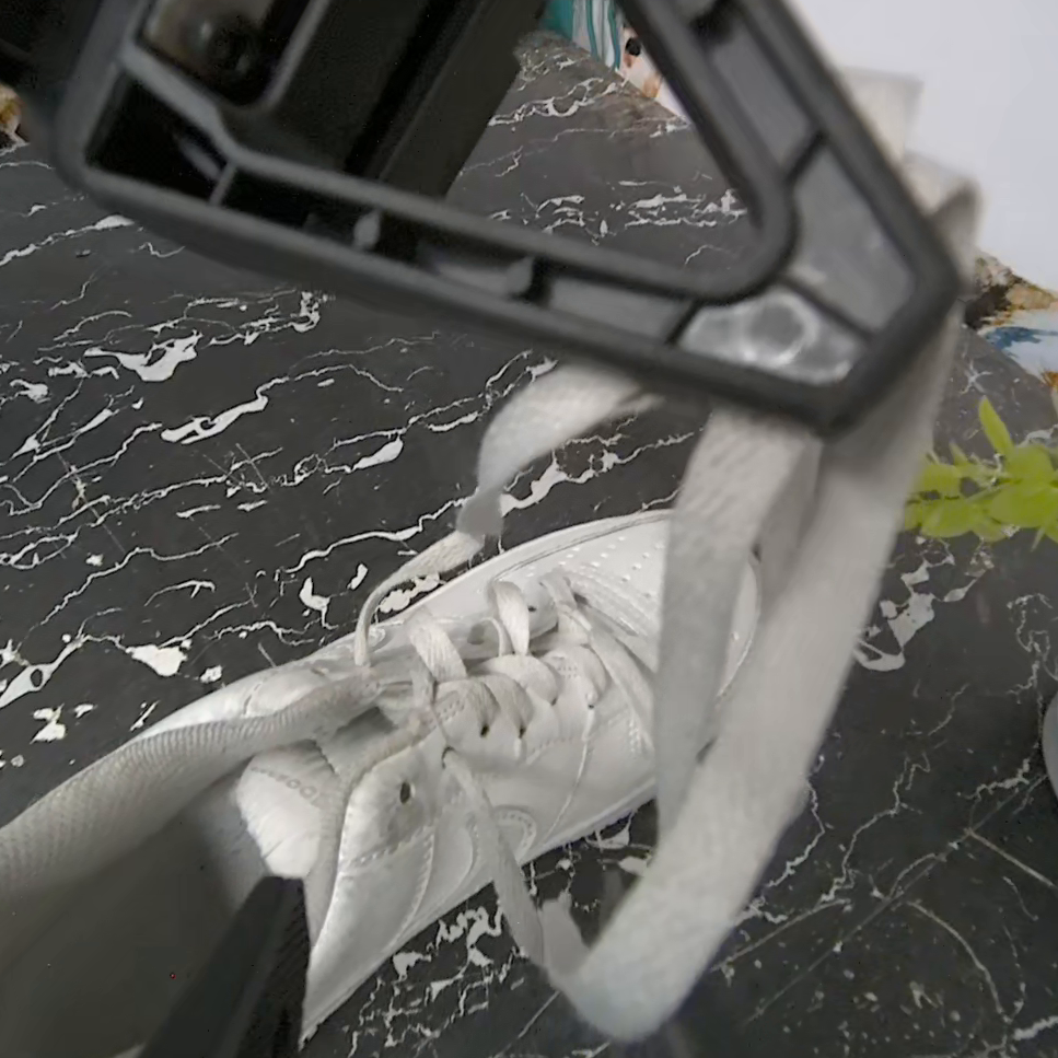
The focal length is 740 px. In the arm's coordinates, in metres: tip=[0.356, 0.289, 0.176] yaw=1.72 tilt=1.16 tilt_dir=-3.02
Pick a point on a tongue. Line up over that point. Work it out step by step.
Tongue: at (289, 805)
Where the gripper would land: (421, 1048)
Gap right in the picture ≈ -0.035 m
Gap up in the picture ≈ 0.036 m
Picture right, in the arm's axes = (cos(yaw), sin(yaw)) = (cos(1.72), sin(1.72)) = (-0.149, 0.989)
Picture up, in the arm's axes = (-sin(yaw), cos(yaw)) = (-0.989, -0.149)
Move = gap right · picture right + gap up · picture up = -0.035 · (-0.149, 0.989) + 0.036 · (-0.989, -0.149) = (-0.030, -0.040) m
Target = tip + move = (0.356, 0.289) + (-0.030, -0.040) = (0.326, 0.249) m
Distance to move = √((-0.030)² + (-0.040)²) = 0.050 m
Lined up before the move (within 0.02 m)? 0.050 ≥ 0.02, so no
